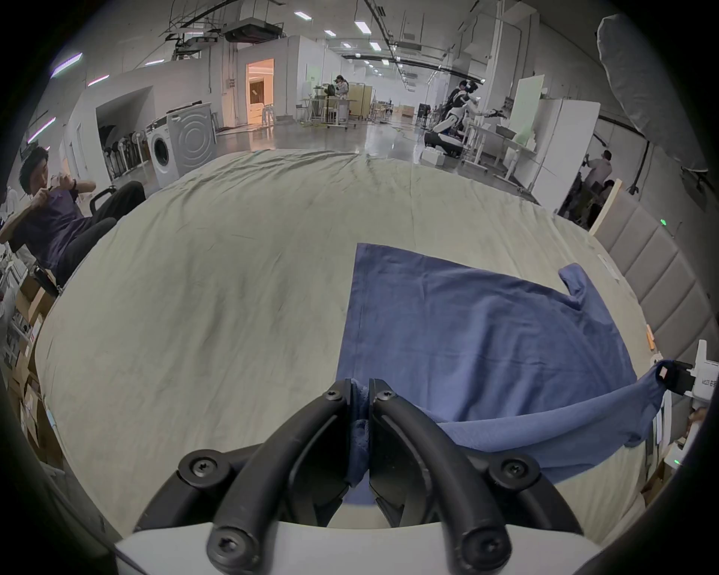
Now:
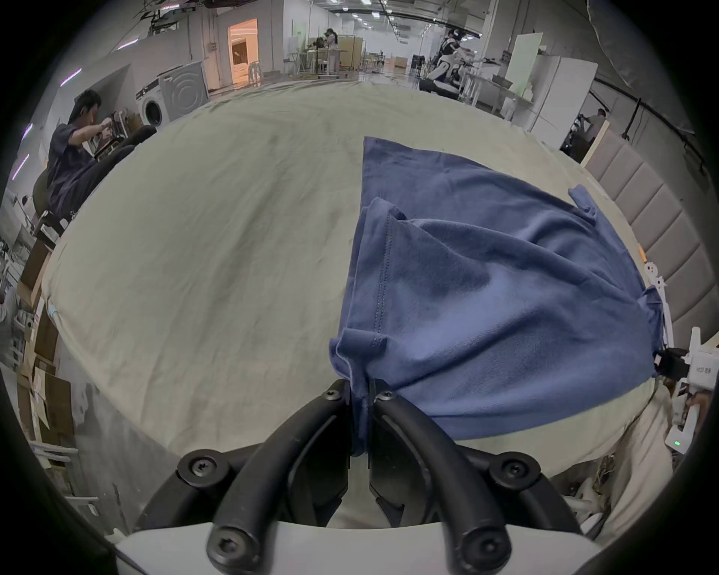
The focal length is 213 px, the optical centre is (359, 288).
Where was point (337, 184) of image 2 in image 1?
hidden
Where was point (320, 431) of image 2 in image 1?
on the gripper
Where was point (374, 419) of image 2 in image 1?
on the gripper
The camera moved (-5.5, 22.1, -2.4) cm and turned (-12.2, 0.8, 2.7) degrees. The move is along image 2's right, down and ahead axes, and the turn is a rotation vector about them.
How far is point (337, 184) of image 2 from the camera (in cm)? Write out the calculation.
Same point in image 1: hidden, so can't triangulate
Depth by eye ≈ 18.9 cm
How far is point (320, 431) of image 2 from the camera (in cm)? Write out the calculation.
Same point in image 1: it moves with the camera, so can't triangulate
Depth by eye ≈ 6.7 cm
